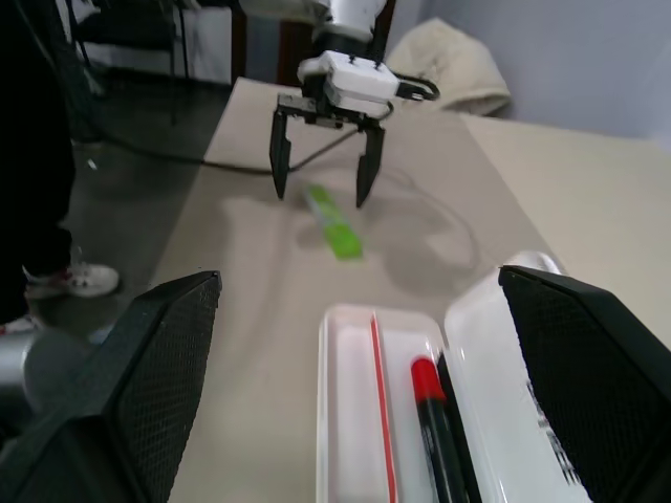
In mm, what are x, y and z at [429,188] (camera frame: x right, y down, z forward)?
(121, -75, 503)

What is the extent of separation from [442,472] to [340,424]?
6.3 centimetres

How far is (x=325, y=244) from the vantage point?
1.267 feet

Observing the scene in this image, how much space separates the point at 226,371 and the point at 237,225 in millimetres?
159

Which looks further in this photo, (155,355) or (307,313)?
(307,313)

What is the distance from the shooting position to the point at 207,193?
0.422 metres

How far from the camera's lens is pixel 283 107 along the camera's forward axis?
330mm

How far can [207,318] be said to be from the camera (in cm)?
9.1

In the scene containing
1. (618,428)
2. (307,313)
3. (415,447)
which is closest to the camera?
(618,428)

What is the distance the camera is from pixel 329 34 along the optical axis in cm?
32.3

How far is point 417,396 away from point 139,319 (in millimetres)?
225

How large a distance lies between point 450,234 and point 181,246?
0.872 ft

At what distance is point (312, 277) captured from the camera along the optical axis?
350 mm

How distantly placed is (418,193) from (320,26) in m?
0.225

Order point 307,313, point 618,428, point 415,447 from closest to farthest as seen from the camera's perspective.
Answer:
point 618,428, point 415,447, point 307,313

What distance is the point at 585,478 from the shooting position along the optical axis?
70 mm

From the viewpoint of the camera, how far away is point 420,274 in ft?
1.237

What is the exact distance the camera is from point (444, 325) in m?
0.334

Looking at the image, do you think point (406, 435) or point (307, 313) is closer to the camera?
point (406, 435)

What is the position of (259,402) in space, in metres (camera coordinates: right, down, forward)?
(-0.043, 0.095, 0.255)

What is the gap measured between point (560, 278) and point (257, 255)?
0.297 m

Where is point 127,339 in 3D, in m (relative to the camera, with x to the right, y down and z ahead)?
(-0.031, 0.014, 0.063)

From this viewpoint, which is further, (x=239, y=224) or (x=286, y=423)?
(x=239, y=224)
